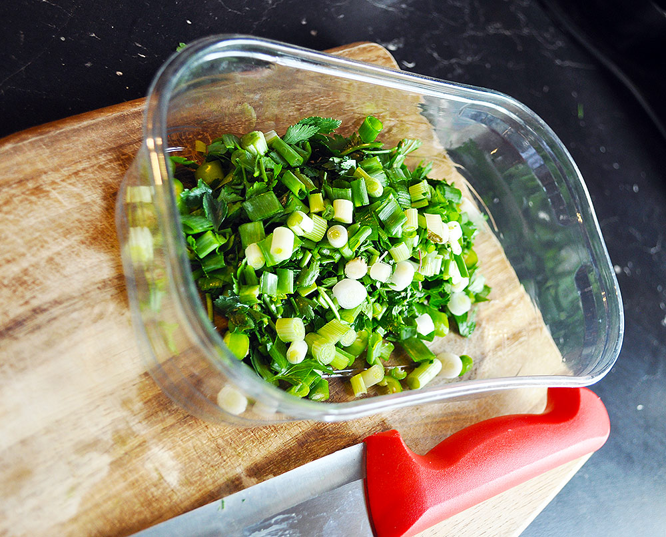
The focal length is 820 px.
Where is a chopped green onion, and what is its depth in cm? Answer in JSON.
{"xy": [391, 215], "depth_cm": 34.7}
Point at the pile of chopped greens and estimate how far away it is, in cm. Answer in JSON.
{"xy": [328, 254], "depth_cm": 34.0}
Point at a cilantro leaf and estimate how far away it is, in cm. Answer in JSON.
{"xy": [322, 123], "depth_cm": 34.9}
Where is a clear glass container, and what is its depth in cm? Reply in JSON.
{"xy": [408, 108], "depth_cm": 37.4}
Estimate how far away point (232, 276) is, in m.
0.325
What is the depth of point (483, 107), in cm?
38.2
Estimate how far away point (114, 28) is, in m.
0.379
